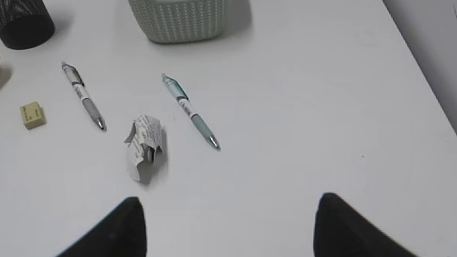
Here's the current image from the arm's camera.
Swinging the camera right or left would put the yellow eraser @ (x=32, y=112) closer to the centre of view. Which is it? Left
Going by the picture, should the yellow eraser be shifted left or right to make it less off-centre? Right
